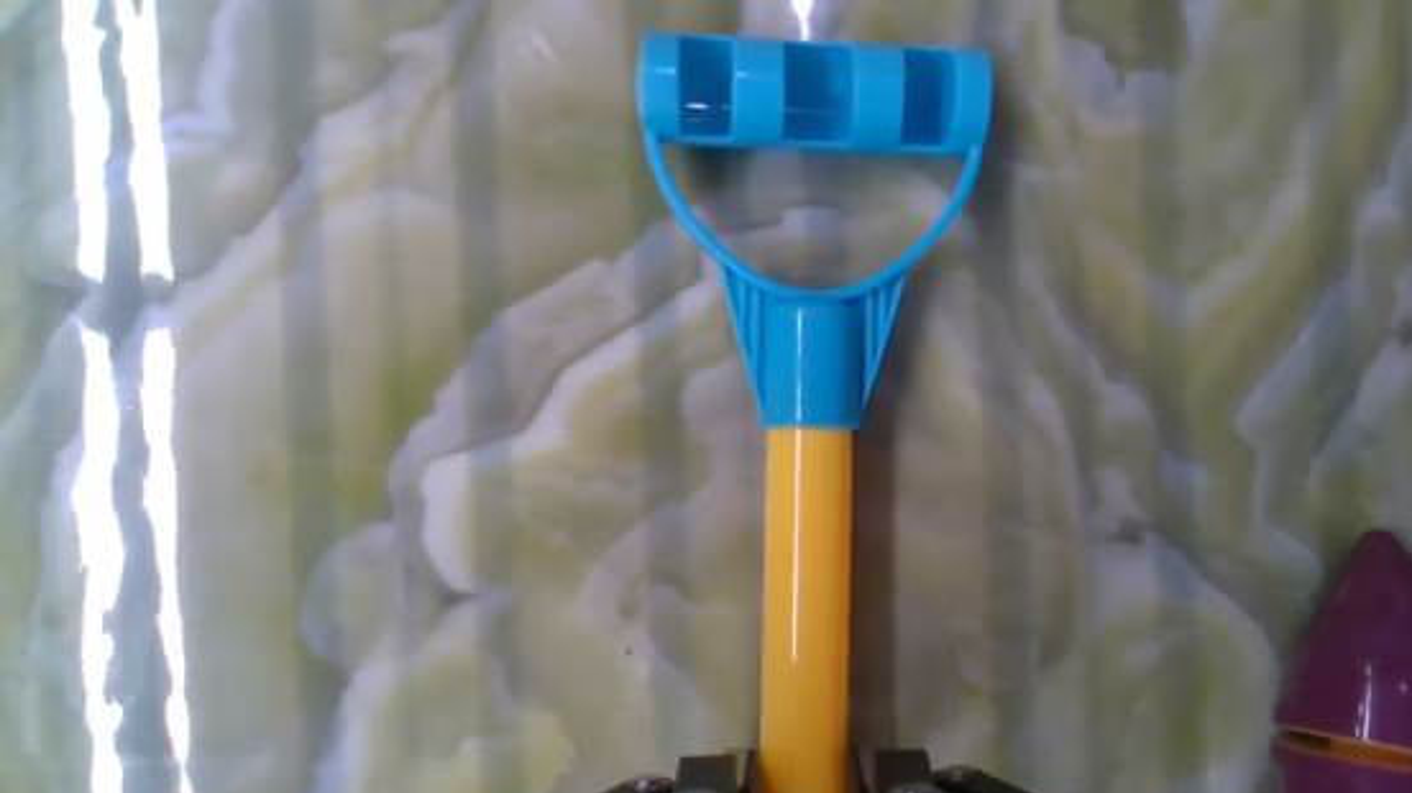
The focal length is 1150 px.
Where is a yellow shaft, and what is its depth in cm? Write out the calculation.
Location: (804, 587)
Opposite edges: (765, 618), (847, 620)
Size in pixels = √((847 − 765)² + (620 − 618)²) = 82 px
Real size ≈ 1.6 cm
Depth = focal length × real size ÷ size in pixels = 1150 × 1.6 ÷ 82 = 22.4 cm
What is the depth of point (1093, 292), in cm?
27.4
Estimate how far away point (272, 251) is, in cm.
26.6
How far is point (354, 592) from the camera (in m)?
0.27
